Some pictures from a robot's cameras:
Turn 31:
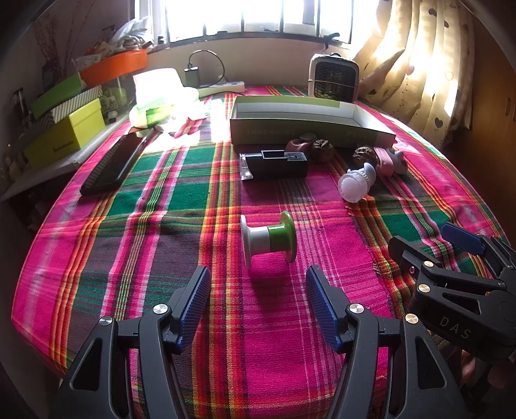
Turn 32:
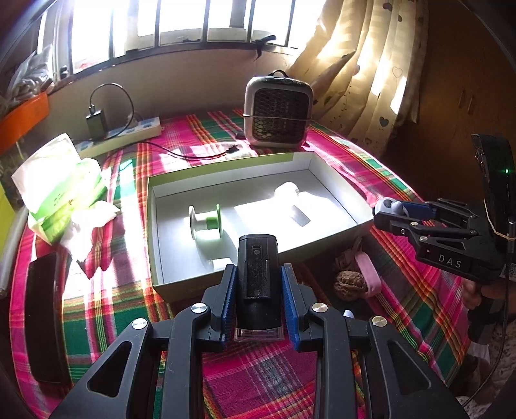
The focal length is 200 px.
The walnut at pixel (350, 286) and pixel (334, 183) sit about 6.1 inches from each other.
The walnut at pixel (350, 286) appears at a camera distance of 6.1 inches.
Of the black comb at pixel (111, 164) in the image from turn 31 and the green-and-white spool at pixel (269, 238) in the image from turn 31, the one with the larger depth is the black comb.
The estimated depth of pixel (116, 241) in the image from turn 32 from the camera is 7.2 inches.
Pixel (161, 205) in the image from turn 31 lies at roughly 6.7 inches from the camera.
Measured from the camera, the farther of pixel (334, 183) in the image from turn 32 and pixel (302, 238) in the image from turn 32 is pixel (334, 183) in the image from turn 32.
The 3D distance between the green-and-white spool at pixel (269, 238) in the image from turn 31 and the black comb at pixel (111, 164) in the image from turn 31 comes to 9.7 inches.
